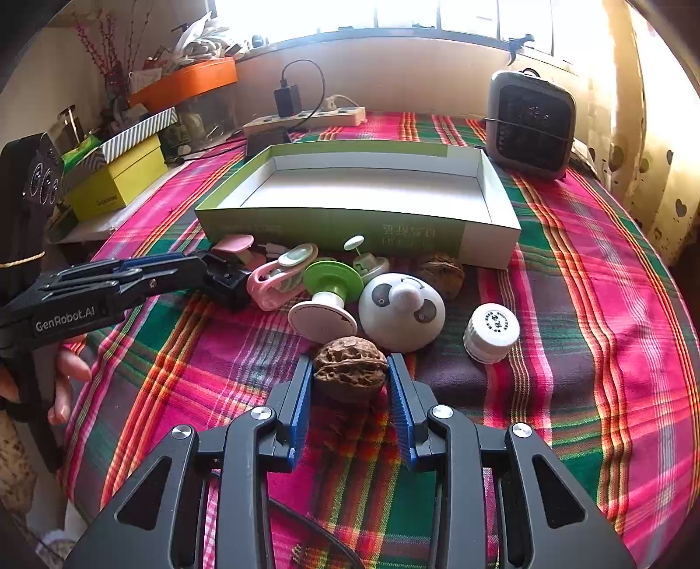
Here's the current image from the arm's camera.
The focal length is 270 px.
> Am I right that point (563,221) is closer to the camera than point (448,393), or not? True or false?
false
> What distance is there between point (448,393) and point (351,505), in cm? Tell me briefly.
Around 6.8 cm, point to point.
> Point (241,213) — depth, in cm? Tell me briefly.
About 17.8 cm from the camera.
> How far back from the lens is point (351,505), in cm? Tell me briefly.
8.6 cm or so.
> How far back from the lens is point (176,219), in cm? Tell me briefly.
About 26.2 cm from the camera.
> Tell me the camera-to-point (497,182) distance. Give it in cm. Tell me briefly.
Approximately 17.8 cm.
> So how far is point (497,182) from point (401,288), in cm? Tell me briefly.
Close to 14.2 cm.
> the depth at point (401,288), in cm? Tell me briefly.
11.9 cm from the camera.
